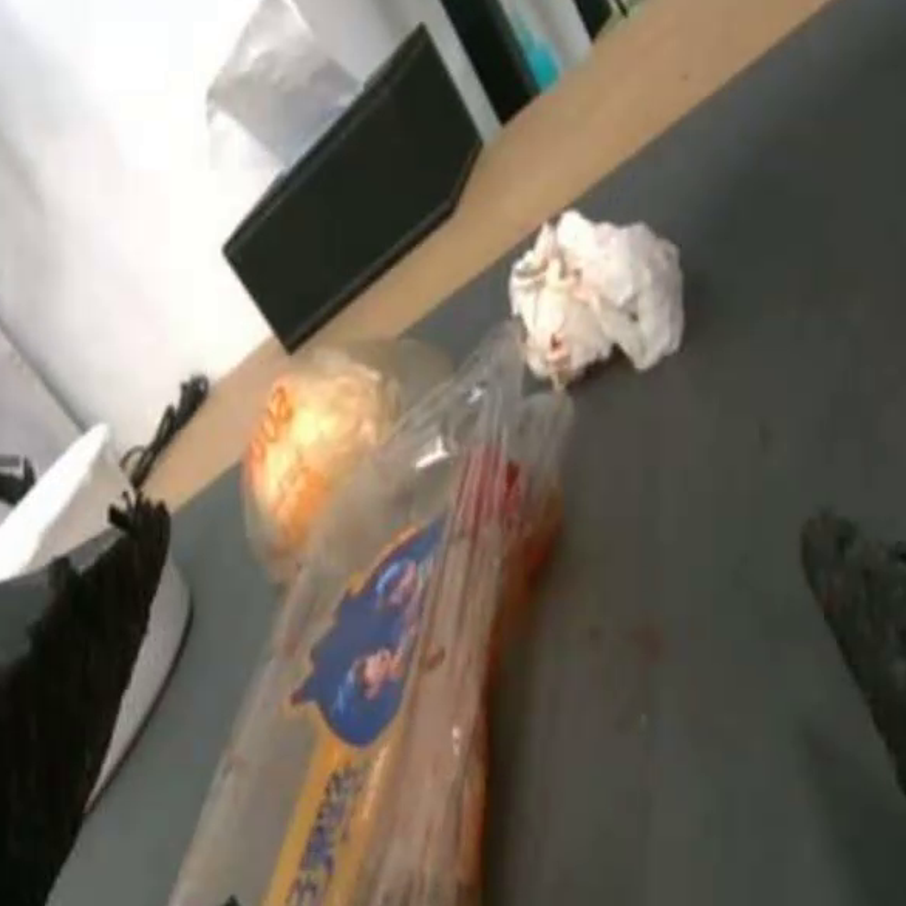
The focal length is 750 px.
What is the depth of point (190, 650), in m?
0.417
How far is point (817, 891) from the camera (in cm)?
13.0
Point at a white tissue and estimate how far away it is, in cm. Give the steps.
Pixel: (599, 286)
Edge pixels: (510, 306), (682, 277)
Apparent size = √((682 - 510)² + (306 - 277)²) = 174 px
True size ≈ 6.5 cm
Depth = focal length · true size / apparent size = 750 · 6.5 / 174 = 28.0 cm
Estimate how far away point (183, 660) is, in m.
0.416
